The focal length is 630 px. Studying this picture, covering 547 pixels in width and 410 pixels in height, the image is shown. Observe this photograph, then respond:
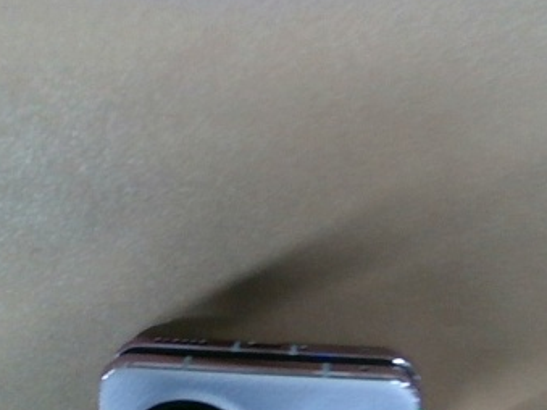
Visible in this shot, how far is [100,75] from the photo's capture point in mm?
139

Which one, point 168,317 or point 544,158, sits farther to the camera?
point 168,317

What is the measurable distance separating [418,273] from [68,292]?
0.084 metres

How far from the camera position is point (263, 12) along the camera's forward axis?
0.131m

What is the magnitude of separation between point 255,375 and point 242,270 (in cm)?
2.5

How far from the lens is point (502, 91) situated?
5.03 inches

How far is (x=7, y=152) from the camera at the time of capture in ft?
0.482

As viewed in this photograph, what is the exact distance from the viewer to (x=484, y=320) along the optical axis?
5.57 inches

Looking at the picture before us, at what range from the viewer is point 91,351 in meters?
0.158

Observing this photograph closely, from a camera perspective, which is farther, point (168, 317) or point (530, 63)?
point (168, 317)

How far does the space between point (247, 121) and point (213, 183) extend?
0.052ft

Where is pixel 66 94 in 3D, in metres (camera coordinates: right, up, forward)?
(-0.045, 0.024, 0.141)

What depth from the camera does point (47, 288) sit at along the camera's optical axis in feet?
0.509

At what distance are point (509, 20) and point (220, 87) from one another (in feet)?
0.199

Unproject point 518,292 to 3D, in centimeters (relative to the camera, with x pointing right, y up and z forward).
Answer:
(5.6, -2.0, 13.8)

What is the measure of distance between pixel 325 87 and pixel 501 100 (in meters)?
0.037

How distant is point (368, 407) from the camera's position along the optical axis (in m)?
0.133

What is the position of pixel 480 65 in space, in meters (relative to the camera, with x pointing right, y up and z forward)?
(0.042, 0.028, 0.127)

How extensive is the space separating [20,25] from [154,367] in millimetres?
78

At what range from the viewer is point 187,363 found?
0.139 m

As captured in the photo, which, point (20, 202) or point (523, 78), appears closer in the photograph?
point (523, 78)
